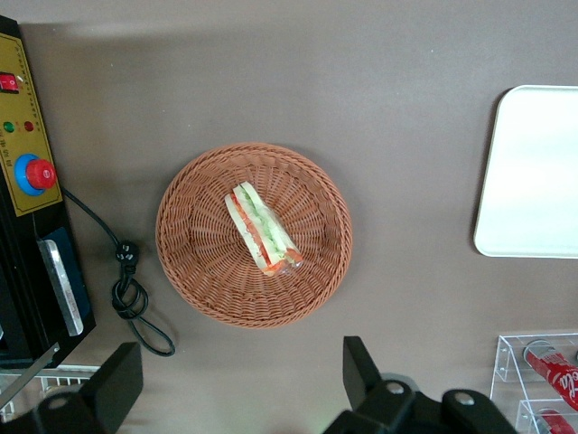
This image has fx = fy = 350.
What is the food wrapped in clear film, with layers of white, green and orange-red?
Sandwich
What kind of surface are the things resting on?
They are on a plain, smooth grey surface.
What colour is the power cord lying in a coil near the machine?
Black
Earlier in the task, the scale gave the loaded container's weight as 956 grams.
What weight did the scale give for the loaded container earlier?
The scale gave a weight of 956 grams.
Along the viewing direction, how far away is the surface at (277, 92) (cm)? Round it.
52 cm
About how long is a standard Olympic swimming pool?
A standard Olympic swimming pool is 50 metres long.
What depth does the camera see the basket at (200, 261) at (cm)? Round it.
58 cm
